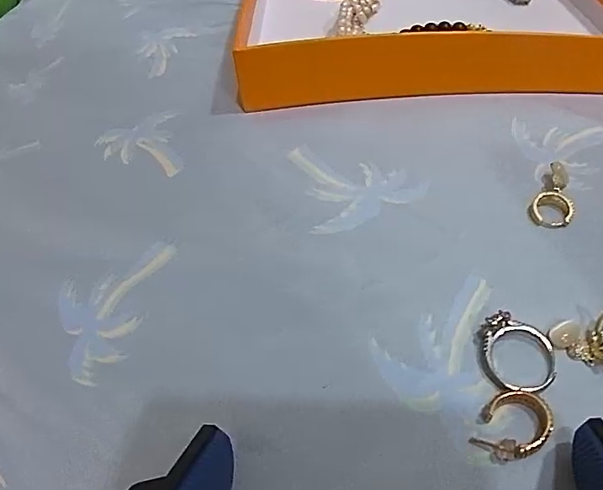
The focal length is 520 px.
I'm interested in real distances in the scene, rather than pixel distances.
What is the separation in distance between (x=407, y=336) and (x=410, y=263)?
2.6 cm

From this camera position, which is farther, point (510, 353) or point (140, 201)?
point (140, 201)

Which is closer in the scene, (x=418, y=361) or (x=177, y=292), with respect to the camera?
(x=418, y=361)

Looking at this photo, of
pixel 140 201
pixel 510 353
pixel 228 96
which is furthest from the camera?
pixel 228 96

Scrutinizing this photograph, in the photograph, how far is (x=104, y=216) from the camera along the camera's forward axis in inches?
7.44

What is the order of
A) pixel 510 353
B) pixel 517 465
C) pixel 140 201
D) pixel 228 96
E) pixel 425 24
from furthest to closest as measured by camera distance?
pixel 425 24 → pixel 228 96 → pixel 140 201 → pixel 510 353 → pixel 517 465

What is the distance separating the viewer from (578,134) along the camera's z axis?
0.19 metres

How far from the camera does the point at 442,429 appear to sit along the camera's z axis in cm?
11.8

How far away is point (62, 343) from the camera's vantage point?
0.15 m

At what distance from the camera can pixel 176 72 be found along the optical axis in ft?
0.85

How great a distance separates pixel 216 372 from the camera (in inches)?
5.43

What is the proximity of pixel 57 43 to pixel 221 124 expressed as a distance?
19.2cm

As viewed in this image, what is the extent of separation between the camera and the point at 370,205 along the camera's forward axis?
174mm

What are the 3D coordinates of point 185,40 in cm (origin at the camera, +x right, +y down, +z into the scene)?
(-7.2, -12.0, 28.6)

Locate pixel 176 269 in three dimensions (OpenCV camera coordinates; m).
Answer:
(-0.041, 0.008, 0.165)

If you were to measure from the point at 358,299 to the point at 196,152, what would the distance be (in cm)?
10.0

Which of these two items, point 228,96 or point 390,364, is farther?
point 228,96

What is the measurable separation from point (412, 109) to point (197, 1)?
0.660ft

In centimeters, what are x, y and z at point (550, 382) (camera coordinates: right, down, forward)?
(6.4, 3.6, 12.0)

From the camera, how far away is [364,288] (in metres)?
0.15

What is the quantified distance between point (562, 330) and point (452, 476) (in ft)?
0.18

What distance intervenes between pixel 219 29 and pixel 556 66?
19.2cm

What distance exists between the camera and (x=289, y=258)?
0.533ft
